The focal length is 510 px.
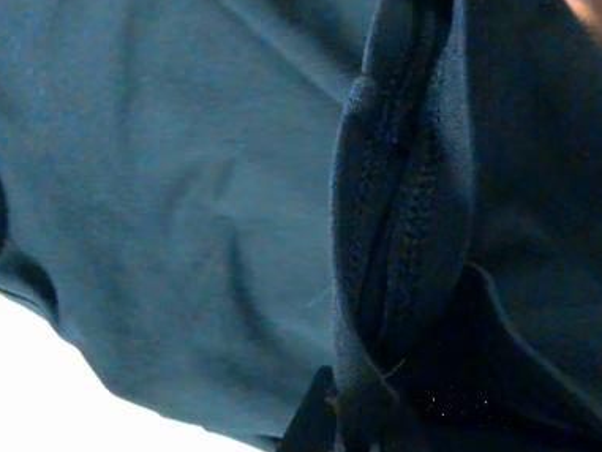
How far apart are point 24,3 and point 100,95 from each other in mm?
47

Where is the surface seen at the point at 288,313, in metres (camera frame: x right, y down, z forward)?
(-0.004, 0.033, 0.196)

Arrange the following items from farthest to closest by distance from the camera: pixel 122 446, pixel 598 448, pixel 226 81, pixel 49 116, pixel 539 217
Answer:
pixel 122 446 > pixel 49 116 > pixel 226 81 > pixel 539 217 > pixel 598 448

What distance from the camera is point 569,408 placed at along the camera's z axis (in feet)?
0.414

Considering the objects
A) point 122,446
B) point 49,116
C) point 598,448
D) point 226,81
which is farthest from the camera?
point 122,446

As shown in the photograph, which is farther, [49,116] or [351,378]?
[49,116]

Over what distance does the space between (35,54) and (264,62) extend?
0.098 meters

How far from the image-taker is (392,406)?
74 millimetres

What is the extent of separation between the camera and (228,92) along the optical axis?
0.188 m

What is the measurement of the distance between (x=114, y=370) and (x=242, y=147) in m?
0.106

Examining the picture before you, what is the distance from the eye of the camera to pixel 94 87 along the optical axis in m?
0.206

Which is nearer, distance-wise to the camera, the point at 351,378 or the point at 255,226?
the point at 351,378

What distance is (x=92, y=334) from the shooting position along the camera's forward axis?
0.221m

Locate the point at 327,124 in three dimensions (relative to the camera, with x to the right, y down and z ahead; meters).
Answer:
(0.010, -0.035, 0.177)

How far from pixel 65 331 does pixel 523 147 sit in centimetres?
19.5

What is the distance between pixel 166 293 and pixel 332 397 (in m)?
0.145

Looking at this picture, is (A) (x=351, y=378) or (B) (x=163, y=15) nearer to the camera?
(A) (x=351, y=378)

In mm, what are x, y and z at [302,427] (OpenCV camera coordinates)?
(0, 27, 70)

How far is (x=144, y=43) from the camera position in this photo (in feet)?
0.634

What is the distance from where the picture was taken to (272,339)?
0.199 meters

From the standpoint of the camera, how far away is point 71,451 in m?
0.289

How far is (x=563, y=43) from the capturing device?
0.135m

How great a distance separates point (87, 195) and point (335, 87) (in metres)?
0.115
